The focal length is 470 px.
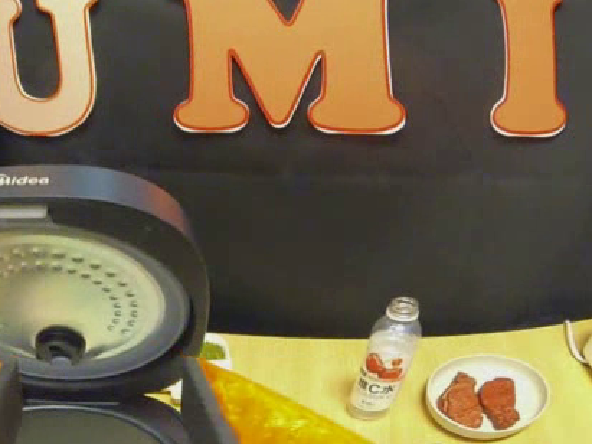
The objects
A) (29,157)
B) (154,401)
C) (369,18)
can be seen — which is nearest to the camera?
(154,401)

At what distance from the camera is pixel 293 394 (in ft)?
2.199

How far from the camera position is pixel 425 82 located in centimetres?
70.0

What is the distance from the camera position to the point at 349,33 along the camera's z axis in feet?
2.205

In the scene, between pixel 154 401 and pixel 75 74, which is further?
pixel 75 74

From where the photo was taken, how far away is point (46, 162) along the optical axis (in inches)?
29.99

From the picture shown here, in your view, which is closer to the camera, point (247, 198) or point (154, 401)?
point (154, 401)

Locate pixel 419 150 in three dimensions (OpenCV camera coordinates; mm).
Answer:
(211, -120, 737)

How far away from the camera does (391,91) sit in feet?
2.313

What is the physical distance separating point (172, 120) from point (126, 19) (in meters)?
0.214

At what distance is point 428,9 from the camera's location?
658mm

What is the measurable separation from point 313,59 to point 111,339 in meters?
0.549

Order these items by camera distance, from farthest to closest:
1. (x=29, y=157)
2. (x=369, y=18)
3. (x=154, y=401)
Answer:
(x=29, y=157) > (x=369, y=18) > (x=154, y=401)

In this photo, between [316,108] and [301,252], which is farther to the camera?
[301,252]

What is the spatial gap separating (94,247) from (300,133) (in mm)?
507

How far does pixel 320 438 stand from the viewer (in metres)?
0.108

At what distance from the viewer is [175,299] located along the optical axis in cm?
33.2

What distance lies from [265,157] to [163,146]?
0.577 ft

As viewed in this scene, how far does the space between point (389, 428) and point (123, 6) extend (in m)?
0.855

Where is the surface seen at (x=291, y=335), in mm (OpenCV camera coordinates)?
(5, 241, 868)

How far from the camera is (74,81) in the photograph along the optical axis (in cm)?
70.4

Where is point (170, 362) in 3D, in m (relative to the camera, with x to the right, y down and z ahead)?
(-0.098, 0.139, 0.374)

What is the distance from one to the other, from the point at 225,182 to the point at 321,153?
17.1 centimetres
